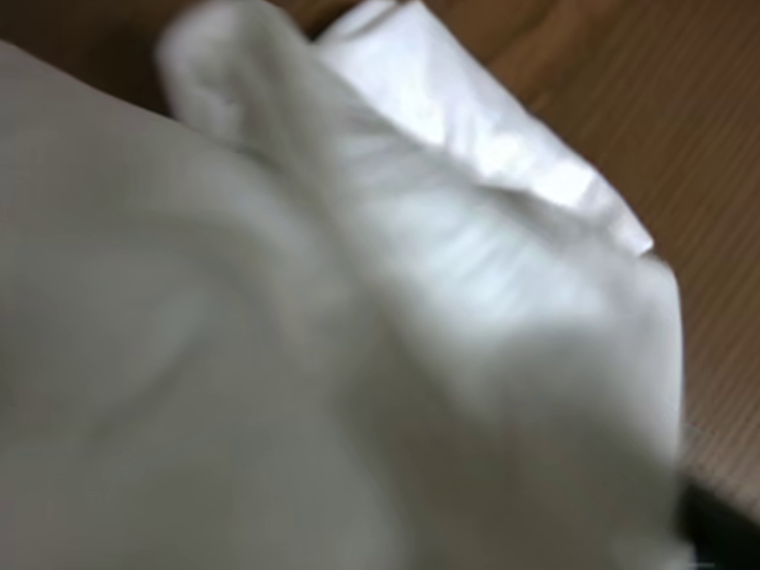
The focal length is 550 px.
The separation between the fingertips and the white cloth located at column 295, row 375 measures 78 mm.
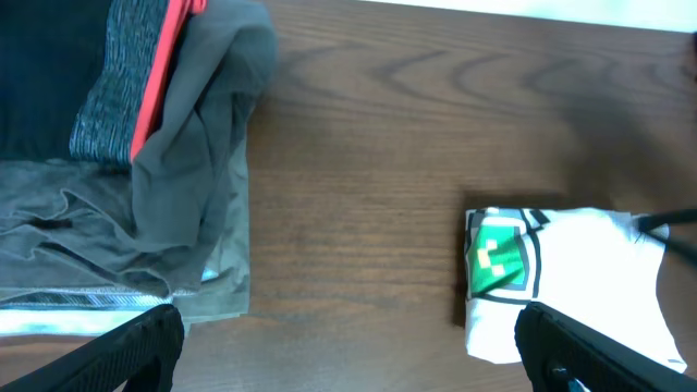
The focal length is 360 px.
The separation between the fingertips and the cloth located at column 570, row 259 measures 298 mm.
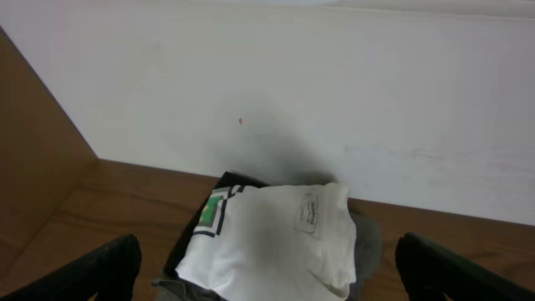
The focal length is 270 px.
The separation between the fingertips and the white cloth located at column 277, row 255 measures 270 mm.
